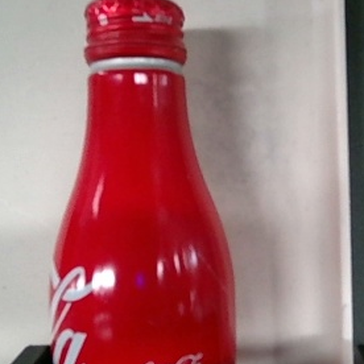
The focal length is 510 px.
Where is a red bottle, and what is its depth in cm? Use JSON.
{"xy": [143, 299], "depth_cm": 12.6}
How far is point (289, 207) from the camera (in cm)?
16.9
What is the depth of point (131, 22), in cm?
13.2
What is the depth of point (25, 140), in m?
0.18
